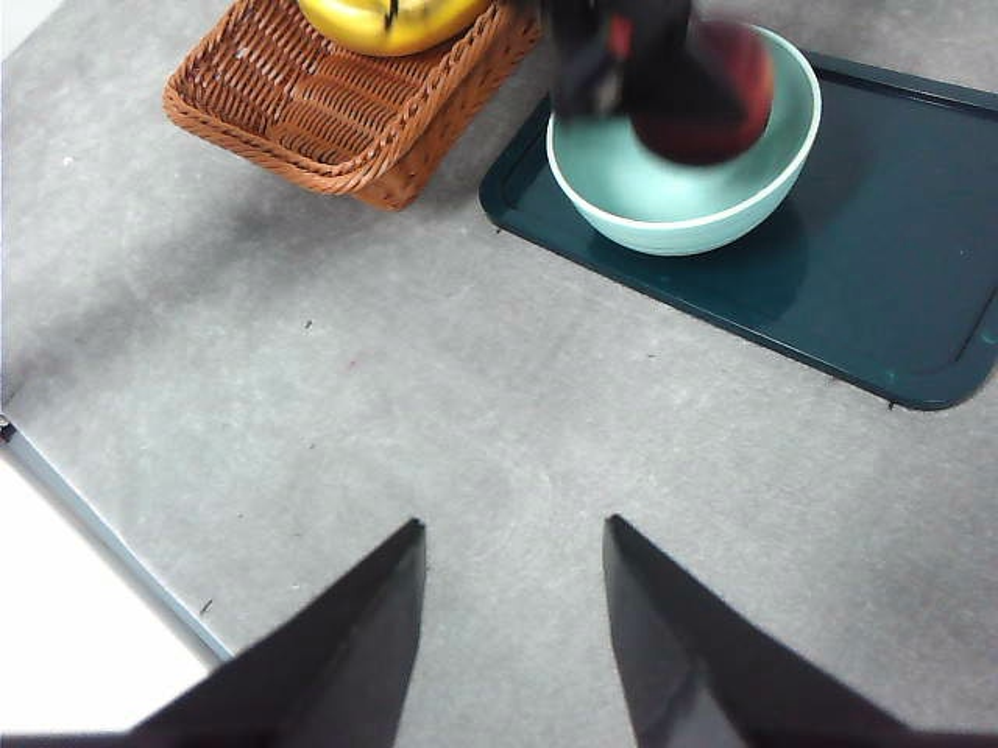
Prompt: Moving the basket seen at (345, 123) which way, right or left, would make it more off-centre in the picture?
[1] left [2] right
Response: 1

Prompt: For the shortest reach from an image edge to the tray seen at (867, 279), should the arm enter from the left or right edge?
[1] right [2] left
Response: 1

Prompt: Would you need to subtract from the basket seen at (345, 123)'s x-coordinate to reach the centre's x?
[1] no [2] yes
Response: 1

Prompt: Does a leftward nudge carry the tray seen at (867, 279) away from the centre or toward the centre of the image?
[1] toward the centre [2] away from the centre
Response: 1

